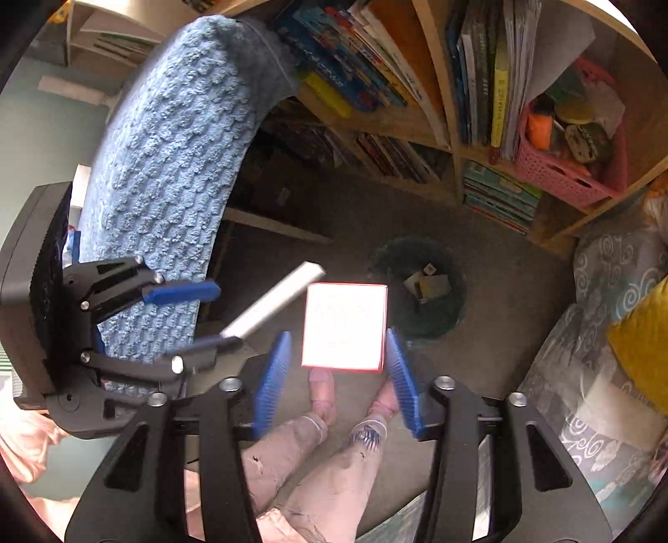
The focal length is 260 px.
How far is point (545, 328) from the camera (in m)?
0.58
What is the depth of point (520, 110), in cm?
21.7
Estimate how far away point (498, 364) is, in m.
0.64
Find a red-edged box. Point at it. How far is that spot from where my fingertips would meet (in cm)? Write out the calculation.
Where the fingertips would meet: at (339, 343), depth: about 12.9 cm
Red-edged box: at (346, 315), depth: about 9.8 cm
Ahead = object depth - fingertip depth = 9.8 - 12.9 = -3.1 cm
Right of the fingertips: about 0.2 cm
Down from the fingertips: about -2.0 cm
Straight-line distance = sqrt(ahead^2 + right^2 + down^2) = sqrt((-3.1)^2 + 0.2^2 + (-2.0)^2) = 3.7 cm
